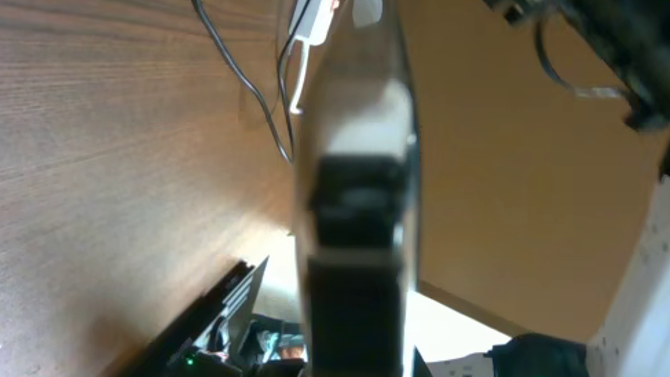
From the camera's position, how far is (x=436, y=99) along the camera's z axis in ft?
2.59

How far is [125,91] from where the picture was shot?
0.27 metres

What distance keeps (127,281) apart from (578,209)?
71.9 centimetres

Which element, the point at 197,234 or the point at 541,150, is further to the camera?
the point at 541,150

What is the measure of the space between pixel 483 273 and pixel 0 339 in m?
0.77

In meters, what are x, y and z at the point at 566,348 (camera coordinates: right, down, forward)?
(0.201, 0.140, 0.368)

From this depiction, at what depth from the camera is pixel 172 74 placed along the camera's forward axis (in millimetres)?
309

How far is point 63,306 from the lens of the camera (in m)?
0.30

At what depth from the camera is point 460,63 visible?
0.76 metres

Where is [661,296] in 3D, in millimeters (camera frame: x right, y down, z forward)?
(226, 75, 286)

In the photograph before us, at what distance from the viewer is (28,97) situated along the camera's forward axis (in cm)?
21.4

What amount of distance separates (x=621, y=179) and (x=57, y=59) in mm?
802

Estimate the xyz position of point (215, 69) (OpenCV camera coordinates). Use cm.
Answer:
(-9.2, -9.3, 36.1)

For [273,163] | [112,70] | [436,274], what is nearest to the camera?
[112,70]

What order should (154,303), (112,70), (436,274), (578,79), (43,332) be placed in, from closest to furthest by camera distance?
(112,70)
(43,332)
(154,303)
(578,79)
(436,274)

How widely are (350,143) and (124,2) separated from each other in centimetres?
23.9

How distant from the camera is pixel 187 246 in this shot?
1.459ft

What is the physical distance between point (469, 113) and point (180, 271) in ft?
1.80

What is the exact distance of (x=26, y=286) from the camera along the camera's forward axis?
0.858 ft

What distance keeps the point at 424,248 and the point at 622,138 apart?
1.330ft

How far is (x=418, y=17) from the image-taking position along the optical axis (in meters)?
0.76

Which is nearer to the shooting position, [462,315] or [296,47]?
[296,47]

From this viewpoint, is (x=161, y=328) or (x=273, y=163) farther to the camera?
(x=273, y=163)
